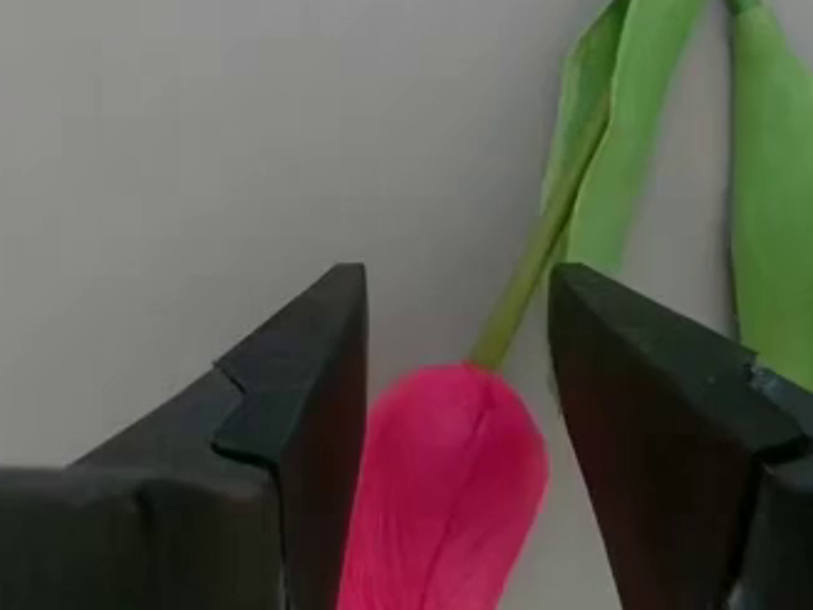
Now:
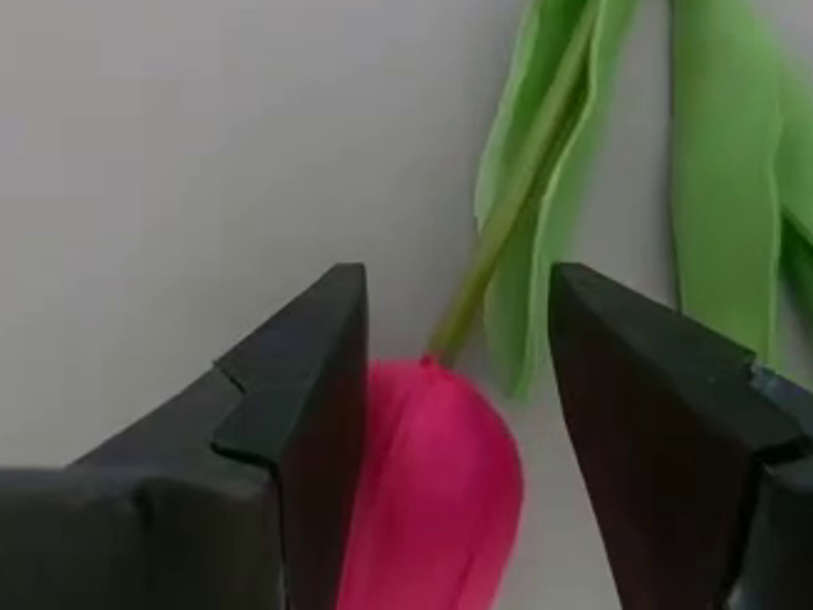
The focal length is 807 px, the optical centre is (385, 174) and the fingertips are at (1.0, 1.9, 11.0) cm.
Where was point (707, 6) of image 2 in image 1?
[764, 65]
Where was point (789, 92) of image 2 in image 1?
out of view
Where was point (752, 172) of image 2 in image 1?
[807, 221]
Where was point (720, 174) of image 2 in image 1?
[778, 223]
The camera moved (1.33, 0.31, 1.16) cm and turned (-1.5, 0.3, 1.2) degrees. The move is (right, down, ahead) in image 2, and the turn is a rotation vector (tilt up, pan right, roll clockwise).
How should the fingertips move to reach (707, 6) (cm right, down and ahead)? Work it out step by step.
Same point in image 1: (764, 65)
Lens distortion: small
Corrected for the turn = (764, 65) rotated by (1.5, -0.3, -1.2) degrees = (758, 36)
Shift in x = 758 - 707 = 51 px
Pixels from centre = 758 - 385 = 373 px
Depth = (focal length * move right - pixels from centre * move ahead) / shift = (807 * 1.33 - 373 * 1.16) / 51 = (1073.31 - 432.68) / 51 = 640.63 / 51 = 12.6 cm
Right of the camera = (x - centre x) * depth / focal length = (707 - 385) * 12.6 / 807 = 5.0 cm
Down from the camera = (y - centre y) * depth / focal length = (6 - 174) * 12.6 / 807 = -2.6 cm
From the fingertips = (right, down, depth) - fingertips = (5.0, -2.6, 12.6) - (1.0, 1.9, 11.0) = (4.0, -4.5, 1.6) cm
Between the fingers? no
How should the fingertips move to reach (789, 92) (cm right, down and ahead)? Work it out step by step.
Same point in image 1: out of view, so can't triangulate
Depth: about 11.8 cm
Right of the camera = (x - centre x) * depth / focal length = (789 - 385) * 11.8 / 807 = 5.9 cm
Down from the camera = (y - centre y) * depth / focal length = (92 - 174) * 11.8 / 807 = -1.2 cm
From the fingertips = (right, down, depth) - fingertips = (5.9, -1.2, 11.8) - (1.0, 1.9, 11.0) = (4.9, -3.1, 0.8) cm
Between the fingers? no
